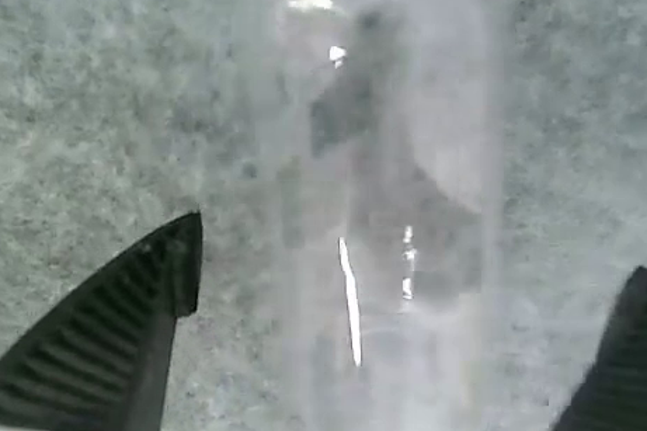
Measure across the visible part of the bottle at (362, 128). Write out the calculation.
Real size ≈ 5.0 cm
Opposite edges: (255, 123), (500, 135)
Apparent size = sqrt((500 - 255)^2 + (135 - 123)^2) = 245 px
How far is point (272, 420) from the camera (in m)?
0.161
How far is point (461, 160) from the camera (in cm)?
13.0
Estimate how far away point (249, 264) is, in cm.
14.2
